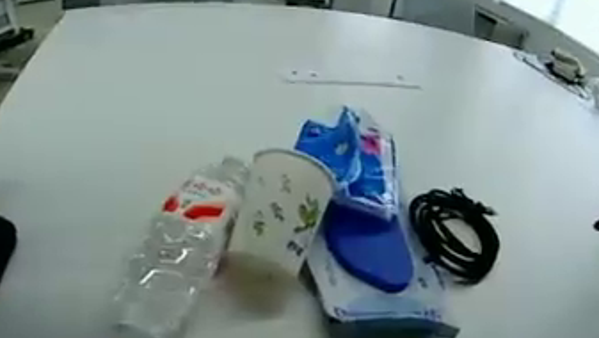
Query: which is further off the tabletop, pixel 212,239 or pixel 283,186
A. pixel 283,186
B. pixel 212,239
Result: A. pixel 283,186
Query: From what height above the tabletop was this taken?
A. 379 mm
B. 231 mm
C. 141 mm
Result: B. 231 mm
